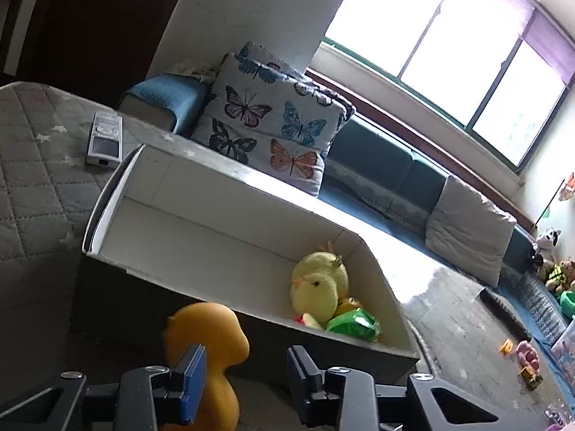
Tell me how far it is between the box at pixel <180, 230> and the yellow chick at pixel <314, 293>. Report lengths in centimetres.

15.1 cm.

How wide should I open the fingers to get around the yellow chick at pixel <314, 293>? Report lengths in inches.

1.8 in.

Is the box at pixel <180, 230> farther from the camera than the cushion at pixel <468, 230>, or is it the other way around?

The cushion.

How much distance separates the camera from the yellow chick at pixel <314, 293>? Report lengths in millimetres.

355 mm.

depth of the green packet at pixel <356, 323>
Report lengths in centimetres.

28.9 cm.

